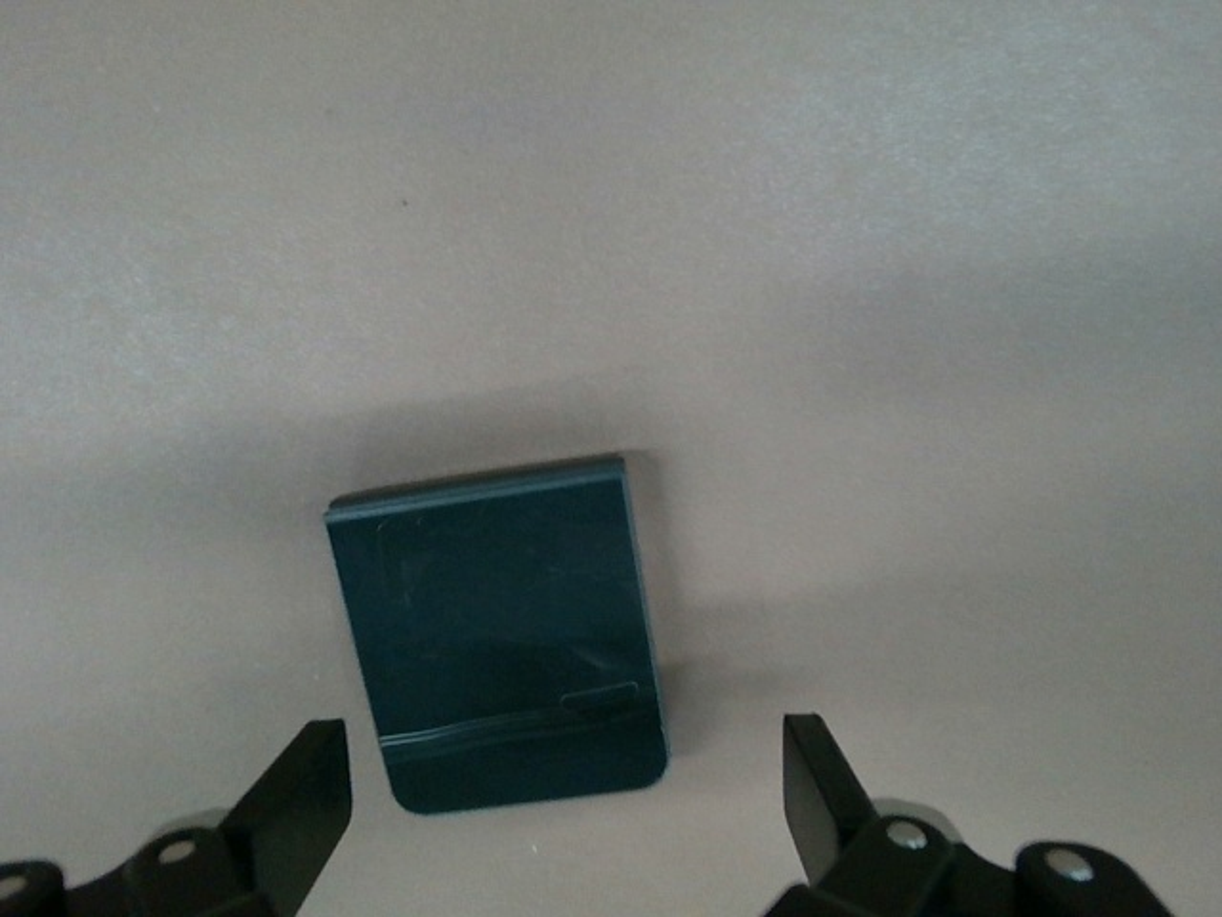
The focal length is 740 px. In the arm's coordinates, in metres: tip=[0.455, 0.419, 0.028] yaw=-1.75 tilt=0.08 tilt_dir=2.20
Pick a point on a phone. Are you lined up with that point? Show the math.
Phone: at (506, 633)
Spot straight below the gripper: (571, 710)
Error right in the picture ≈ -0.014 m
Error up in the picture ≈ 0.020 m
Picture right, in the arm's axes = (cos(yaw), sin(yaw)) = (cos(-1.75), sin(-1.75)) = (-0.178, -0.984)
Picture up, in the arm's axes = (-sin(yaw), cos(yaw)) = (0.984, -0.178)
Move = error right × picture right + error up × picture up = -0.014 × (-0.178, -0.984) + 0.020 × (0.984, -0.178) = (0.022, 0.010) m
Target = tip + move = (0.455, 0.419) + (0.022, 0.010) = (0.477, 0.429) m
Length of the move = √(0.022² + 0.010²) = 0.024 m
Lined up (within 0.02 m)? 0.024 ≥ 0.02, so no
